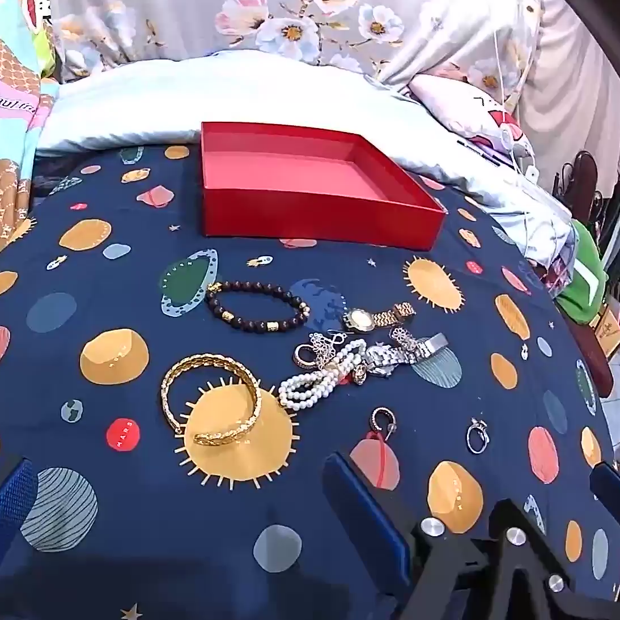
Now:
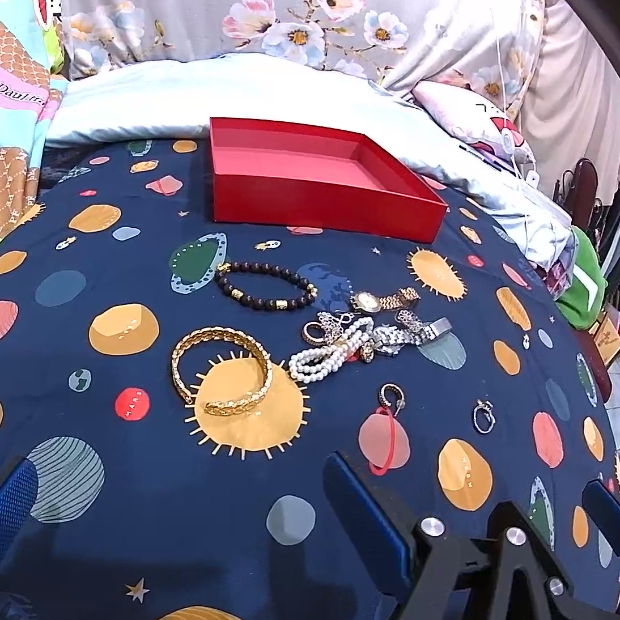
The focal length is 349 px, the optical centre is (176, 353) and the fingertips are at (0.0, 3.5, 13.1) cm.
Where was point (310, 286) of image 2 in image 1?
[303, 305]
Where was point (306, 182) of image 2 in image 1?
[300, 193]
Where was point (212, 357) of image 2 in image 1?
[201, 384]
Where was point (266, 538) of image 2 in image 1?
[254, 565]
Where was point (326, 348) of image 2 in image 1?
[317, 373]
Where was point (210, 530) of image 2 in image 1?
[200, 557]
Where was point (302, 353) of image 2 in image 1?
[293, 379]
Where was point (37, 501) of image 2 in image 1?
[35, 531]
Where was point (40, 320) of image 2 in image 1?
[32, 347]
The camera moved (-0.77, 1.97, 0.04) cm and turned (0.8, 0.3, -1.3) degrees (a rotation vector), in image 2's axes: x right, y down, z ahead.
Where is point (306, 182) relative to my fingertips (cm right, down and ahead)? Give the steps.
In image 1: (300, 193)
Lens distortion: too large to triangulate
Estimated depth ≈ 25.8 cm
Right of the camera ≈ 11.1 cm
Down from the camera ≈ -14.6 cm
Offset = (right, down, depth) − fingertips = (11.1, -14.6, 25.8) − (0.0, 3.5, 13.1) = (11.1, -18.1, 12.7) cm
Between the fingers? no
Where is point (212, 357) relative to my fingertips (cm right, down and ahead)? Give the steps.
In image 1: (201, 384)
Lens distortion: small
With the camera's turn undone = (201, 384) rotated by (-0.8, -0.3, 1.3) degrees = (198, 389)
Parallax in y = 389 − 357 = 32 px
Pixels from centre = 389 − 353 = 36 px
Depth = (focal length × move down − pixels from centre × move ahead) / parallax = (349 × 1.97 − 36 × 0.04) / 32 = (687.53 − 1.44) / 32 = 686.09 / 32 = 21.4 cm
Right of the camera = (x − centre x) × depth / focal length = (212 − 176) × 21.4 / 349 = 2.2 cm
Down from the camera = (y − centre y) × depth / focal length = (357 − 353) × 21.4 / 349 = 0.2 cm
Offset = (right, down, depth) − fingertips = (2.2, 0.2, 21.4) − (0.0, 3.5, 13.1) = (2.2, -3.3, 8.3) cm
Between the fingers? no
